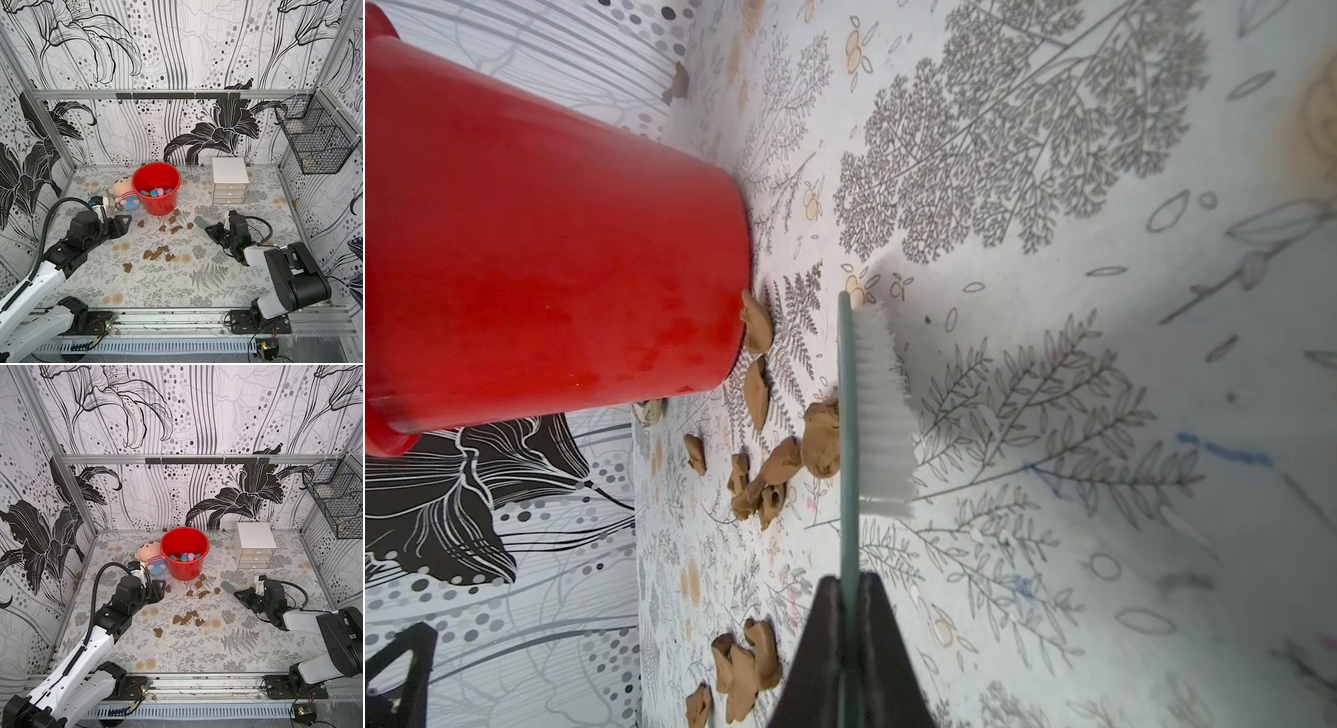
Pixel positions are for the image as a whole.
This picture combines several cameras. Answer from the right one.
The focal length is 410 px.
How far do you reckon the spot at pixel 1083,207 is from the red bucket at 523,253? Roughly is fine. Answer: The segment joining the spot at pixel 1083,207 and the red bucket at 523,253 has a length of 224 mm.
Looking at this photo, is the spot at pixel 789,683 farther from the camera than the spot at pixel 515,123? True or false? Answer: False
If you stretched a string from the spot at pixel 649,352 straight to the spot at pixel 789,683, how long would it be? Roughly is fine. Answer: Going straight from the spot at pixel 649,352 to the spot at pixel 789,683 covers 208 mm.
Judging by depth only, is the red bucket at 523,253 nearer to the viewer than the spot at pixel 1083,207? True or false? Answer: False
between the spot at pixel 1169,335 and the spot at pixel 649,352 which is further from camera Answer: Of the spot at pixel 1169,335 and the spot at pixel 649,352, the one farther from the camera is the spot at pixel 649,352.
